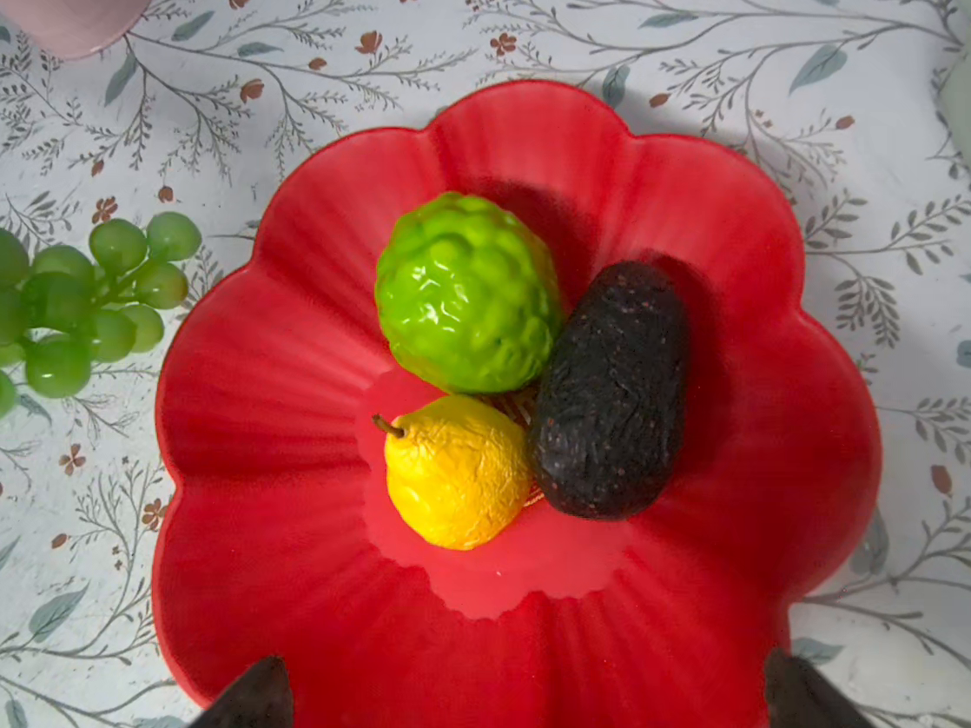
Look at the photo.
Question: which one is shorter in length in real life, the red flower-shaped fruit bowl at <513, 679> or the lime-green scaly ball at <467, 274>?
Answer: The lime-green scaly ball

Question: What should the robot do to move the small yellow fruit at <455, 454> to where the red flower-shaped fruit bowl at <513, 679> is? Give the distances along the camera's left/right, up/down and forward/back. Answer in m.
Answer: 0.019 m right, 0.076 m down, 0.011 m forward

Question: What camera-frame translation would place the lime-green scaly ball at <467, 274> exactly where the red flower-shaped fruit bowl at <513, 679> is (left/right, up/down, forward/back)? Answer in m.
Answer: 0.015 m right, 0.132 m down, 0.011 m forward

